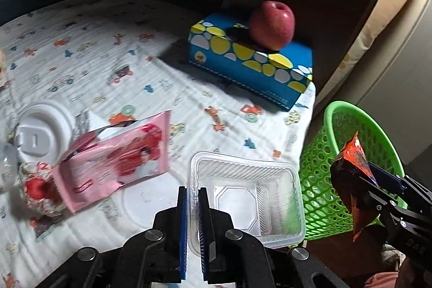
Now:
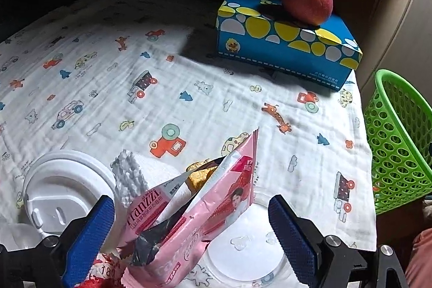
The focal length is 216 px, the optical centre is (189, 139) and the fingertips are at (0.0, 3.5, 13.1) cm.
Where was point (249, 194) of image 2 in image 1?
[159, 159]
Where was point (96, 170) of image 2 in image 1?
[65, 116]
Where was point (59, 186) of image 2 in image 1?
[39, 120]
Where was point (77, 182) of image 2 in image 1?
[51, 120]
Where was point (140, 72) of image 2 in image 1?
[122, 64]
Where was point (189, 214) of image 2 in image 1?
[100, 143]
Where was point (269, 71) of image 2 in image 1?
[226, 83]
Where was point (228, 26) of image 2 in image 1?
[197, 41]
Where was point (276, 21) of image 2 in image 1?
[235, 42]
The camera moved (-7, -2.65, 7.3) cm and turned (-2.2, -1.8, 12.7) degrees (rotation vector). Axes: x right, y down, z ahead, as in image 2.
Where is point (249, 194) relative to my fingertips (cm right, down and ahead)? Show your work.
Same point in image 1: (159, 159)
Lens distortion: small
Corrected for the turn = (159, 159) rotated by (2.2, 1.8, -12.7) degrees = (170, 156)
Shift in x = 170 - 249 = -79 px
Pixels from centre = 170 - 189 = -19 px
Depth = (focal length · move right - pixels from centre · move ahead) / shift = (216 · (-7) - (-19) · 7.3) / (-79) = (-1512 - (-138.7)) / (-79) = -1373.3 / (-79) = 17.4 cm
Right of the camera ≈ 5.0 cm
Down from the camera ≈ 4.6 cm
Offset = (right, down, depth) - fingertips = (5.0, 4.6, 17.4) - (0.0, 3.5, 13.1) = (5.0, 1.1, 4.3) cm
If I closed now, would that point be between the fingertips? no
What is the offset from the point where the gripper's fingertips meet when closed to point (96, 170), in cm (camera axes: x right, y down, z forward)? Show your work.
Same point in image 1: (65, 116)
Lens distortion: significant, but it mostly cancels in the depth
Corrected for the turn = (65, 116) rotated by (2.2, 1.8, -12.7) degrees = (71, 135)
Shift in y = 135 - 170 = -35 px
Pixels from centre = 135 - 139 = -4 px
Depth = (focal length · move down - pixels from centre · move ahead) / shift = (216 · (-2.65) - (-4) · 7.3) / (-35) = (-572.4 - (-29.2)) / (-35) = -543.2 / (-35) = 15.5 cm
Right of the camera ≈ -7.2 cm
Down from the camera ≈ 2.4 cm
Offset = (right, down, depth) - fingertips = (-7.2, 2.4, 15.5) - (0.0, 3.5, 13.1) = (-7.2, -1.1, 2.4) cm
If I closed now, would that point be between the fingertips? no
